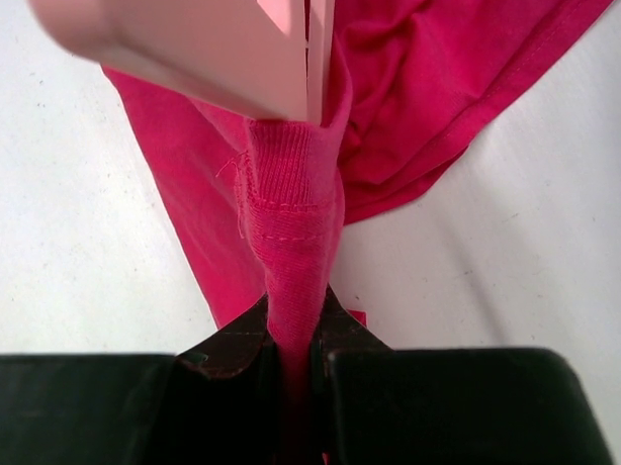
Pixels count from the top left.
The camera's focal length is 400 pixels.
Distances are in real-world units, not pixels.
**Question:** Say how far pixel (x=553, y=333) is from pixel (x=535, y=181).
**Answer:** 8.9 cm

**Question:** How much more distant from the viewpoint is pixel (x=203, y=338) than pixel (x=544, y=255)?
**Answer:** 9.7 cm

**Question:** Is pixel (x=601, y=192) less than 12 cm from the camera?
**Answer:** no

